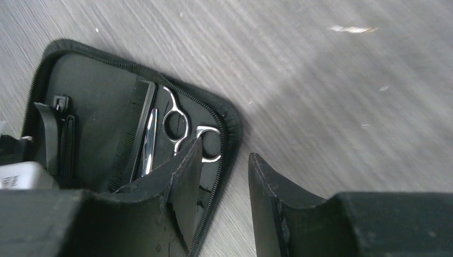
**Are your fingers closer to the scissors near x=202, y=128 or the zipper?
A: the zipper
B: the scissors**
B

